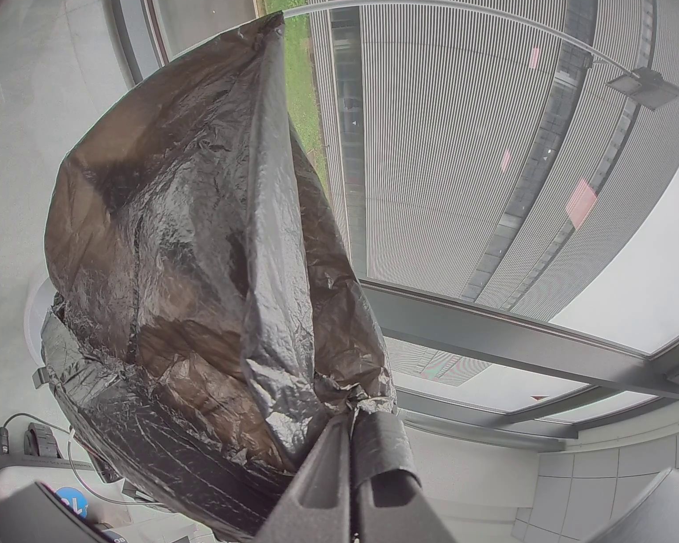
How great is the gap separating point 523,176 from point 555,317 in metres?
0.614

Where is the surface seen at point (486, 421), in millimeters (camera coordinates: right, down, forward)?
(1380, 1370, 1618)

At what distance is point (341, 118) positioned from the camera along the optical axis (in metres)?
0.452

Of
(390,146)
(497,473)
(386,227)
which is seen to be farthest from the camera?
(497,473)

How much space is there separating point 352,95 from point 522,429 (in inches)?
112.11

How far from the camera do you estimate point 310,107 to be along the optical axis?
45.6 centimetres

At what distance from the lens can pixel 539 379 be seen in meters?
0.960

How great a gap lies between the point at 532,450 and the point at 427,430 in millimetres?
1418

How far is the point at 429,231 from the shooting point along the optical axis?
0.593m

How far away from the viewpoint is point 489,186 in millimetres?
437

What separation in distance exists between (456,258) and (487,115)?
1.270ft

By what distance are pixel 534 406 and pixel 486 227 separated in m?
1.767

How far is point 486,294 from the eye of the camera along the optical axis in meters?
0.702

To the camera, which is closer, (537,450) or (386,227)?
(386,227)

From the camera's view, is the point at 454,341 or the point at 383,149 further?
the point at 454,341

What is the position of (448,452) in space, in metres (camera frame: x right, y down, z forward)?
(1.145, 1.877, 1.801)

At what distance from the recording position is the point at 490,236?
1.761ft

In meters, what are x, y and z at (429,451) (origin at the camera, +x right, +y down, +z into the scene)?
(0.943, 1.873, 1.855)

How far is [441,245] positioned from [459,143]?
11.26 inches

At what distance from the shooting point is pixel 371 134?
457mm

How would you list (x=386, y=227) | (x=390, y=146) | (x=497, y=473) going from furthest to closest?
(x=497, y=473), (x=386, y=227), (x=390, y=146)

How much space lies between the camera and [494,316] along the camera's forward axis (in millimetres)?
693
